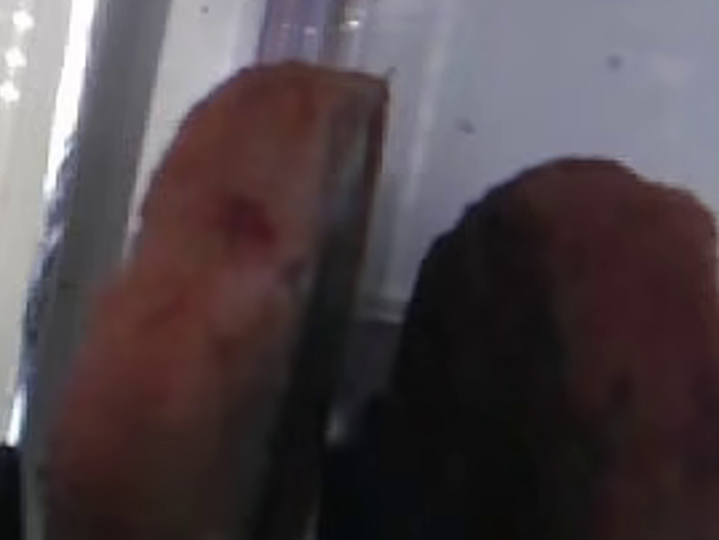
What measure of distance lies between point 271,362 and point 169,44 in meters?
0.08

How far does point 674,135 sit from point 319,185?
8.6cm

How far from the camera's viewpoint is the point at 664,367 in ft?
0.36

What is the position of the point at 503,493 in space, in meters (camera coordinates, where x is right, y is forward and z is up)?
(0.013, 0.120, -0.020)

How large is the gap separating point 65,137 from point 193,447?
0.09 metres

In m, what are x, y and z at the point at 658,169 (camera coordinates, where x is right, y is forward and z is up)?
(0.039, 0.182, 0.013)

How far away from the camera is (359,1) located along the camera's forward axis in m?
0.17

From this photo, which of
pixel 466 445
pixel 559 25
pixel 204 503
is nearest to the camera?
pixel 204 503

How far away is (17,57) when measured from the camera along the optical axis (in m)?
0.17

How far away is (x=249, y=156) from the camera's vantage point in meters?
0.11

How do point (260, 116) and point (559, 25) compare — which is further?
point (559, 25)

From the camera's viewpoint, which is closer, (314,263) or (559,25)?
(314,263)

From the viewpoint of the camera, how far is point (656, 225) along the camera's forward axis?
11.9cm

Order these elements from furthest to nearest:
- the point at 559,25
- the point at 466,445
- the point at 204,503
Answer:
the point at 559,25
the point at 466,445
the point at 204,503

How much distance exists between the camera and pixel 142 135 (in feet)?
0.58

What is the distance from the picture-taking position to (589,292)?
0.12 meters

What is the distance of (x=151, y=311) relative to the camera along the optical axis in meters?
0.10

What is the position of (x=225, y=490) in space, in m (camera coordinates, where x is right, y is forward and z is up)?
(-0.010, 0.097, -0.017)

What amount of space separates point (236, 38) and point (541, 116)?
42 millimetres

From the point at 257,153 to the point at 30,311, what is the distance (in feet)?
0.27

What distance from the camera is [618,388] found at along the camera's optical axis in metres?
0.11

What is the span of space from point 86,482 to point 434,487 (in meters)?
0.03
